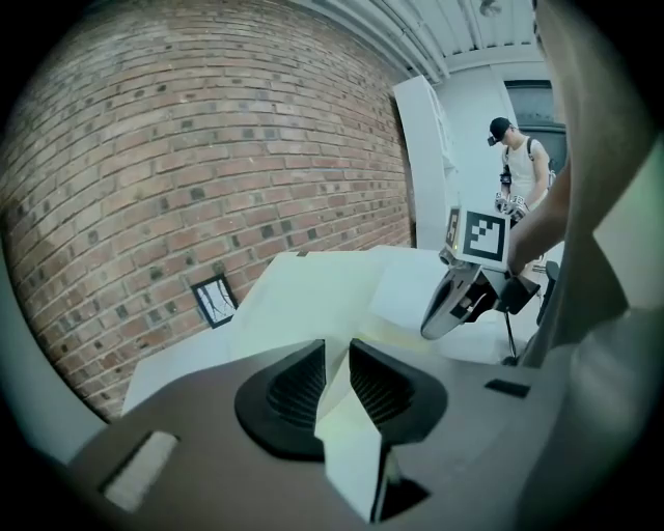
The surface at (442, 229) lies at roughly 1.027 metres from the camera.
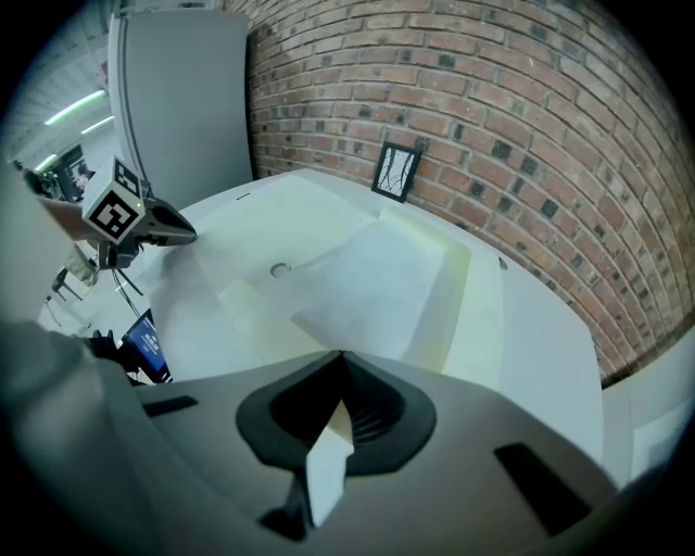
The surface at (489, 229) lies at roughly 0.361 metres from the camera.
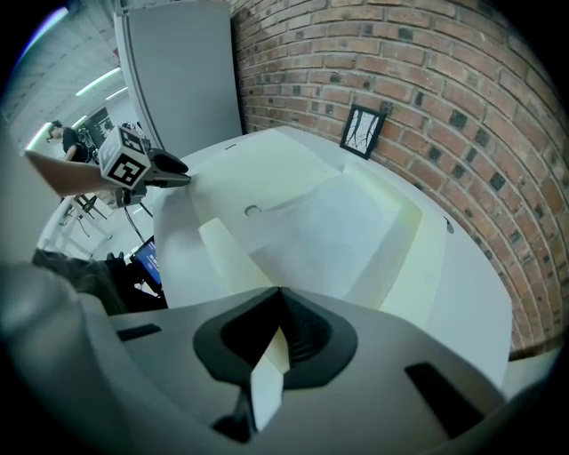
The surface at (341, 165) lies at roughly 0.344 metres from the camera.
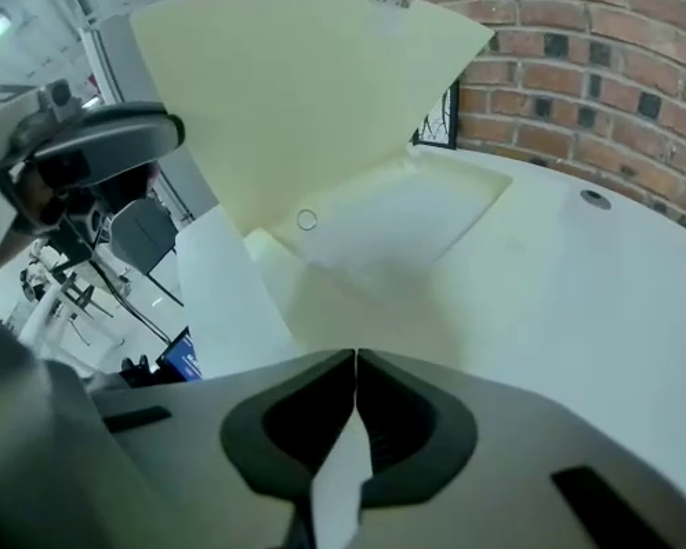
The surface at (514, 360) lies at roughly 0.135 metres from the camera.
